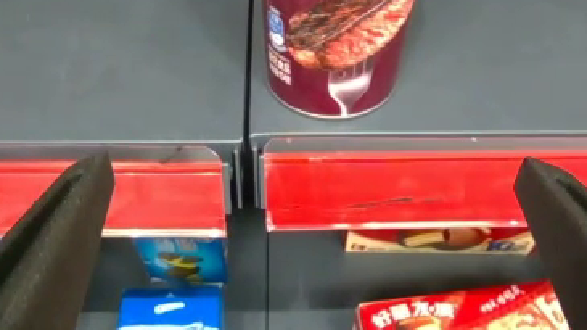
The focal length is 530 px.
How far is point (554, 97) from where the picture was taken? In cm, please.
26.7 centimetres

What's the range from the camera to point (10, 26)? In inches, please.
12.2 inches

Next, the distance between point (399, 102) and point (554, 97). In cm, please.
7.7 centimetres

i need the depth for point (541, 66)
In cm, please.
28.0 centimetres

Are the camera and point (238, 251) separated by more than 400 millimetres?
yes

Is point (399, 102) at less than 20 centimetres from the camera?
no

